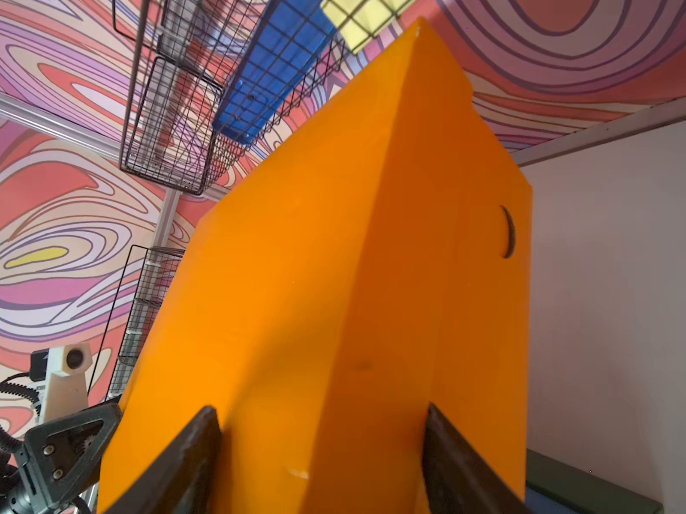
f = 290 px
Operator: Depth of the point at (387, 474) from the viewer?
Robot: The z-distance from the camera to the point at (387, 474) is 78mm.
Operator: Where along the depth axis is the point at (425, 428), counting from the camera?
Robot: The depth of the point at (425, 428) is 90mm.
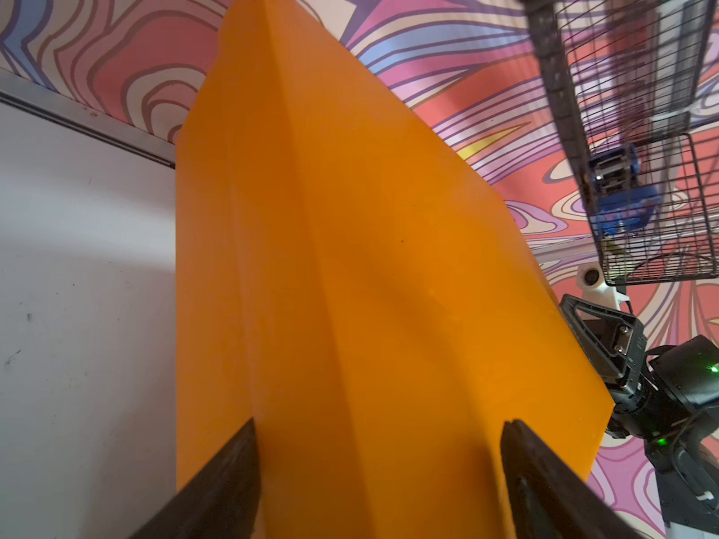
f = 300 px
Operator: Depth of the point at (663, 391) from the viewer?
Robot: The z-distance from the camera to the point at (663, 391) is 317mm.
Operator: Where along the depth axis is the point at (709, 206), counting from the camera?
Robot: The depth of the point at (709, 206) is 500mm.
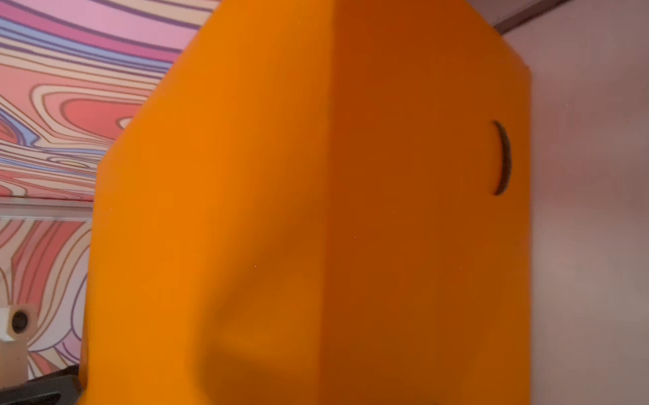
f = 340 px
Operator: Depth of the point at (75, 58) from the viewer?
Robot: The z-distance from the camera to the point at (75, 58) is 238mm.
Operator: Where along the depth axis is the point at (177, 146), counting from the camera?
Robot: The depth of the point at (177, 146) is 139mm.
